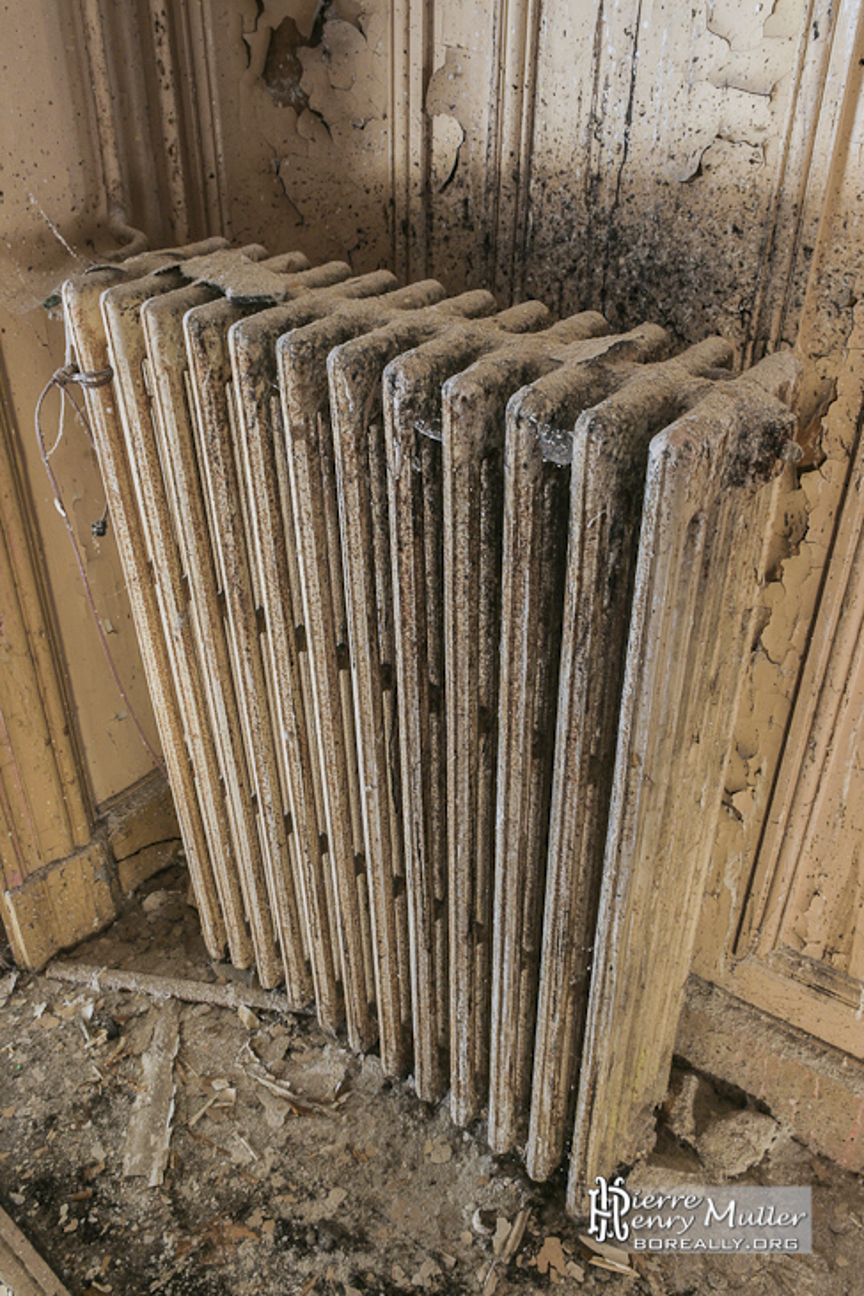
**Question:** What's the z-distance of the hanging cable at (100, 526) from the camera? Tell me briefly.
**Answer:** Around 1.6 m.

